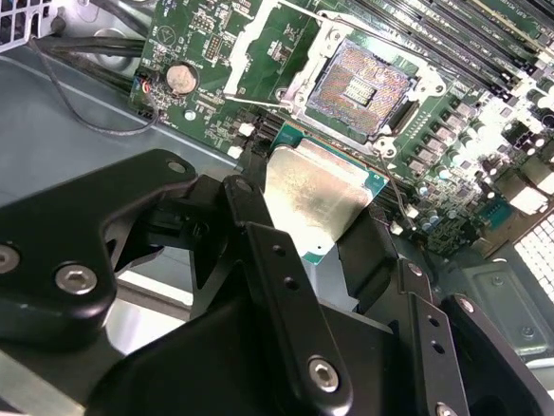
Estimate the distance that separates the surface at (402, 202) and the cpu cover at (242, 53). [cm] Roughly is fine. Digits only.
18

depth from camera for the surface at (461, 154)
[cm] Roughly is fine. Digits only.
28

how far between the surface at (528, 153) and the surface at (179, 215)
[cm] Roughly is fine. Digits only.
27

